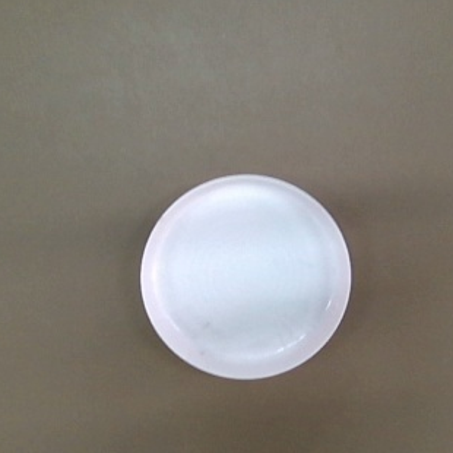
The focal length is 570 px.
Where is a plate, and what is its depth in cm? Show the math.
Pixel: (246, 266)
Endpoints: (141, 277), (351, 277)
Apparent size = 351 − 141 = 210 px
True size ≈ 18.6 cm
Depth = focal length × true size ÷ apparent size = 570 × 18.6 ÷ 210 = 50.5 cm
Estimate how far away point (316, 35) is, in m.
0.469
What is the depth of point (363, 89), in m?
0.483
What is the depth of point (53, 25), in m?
0.451
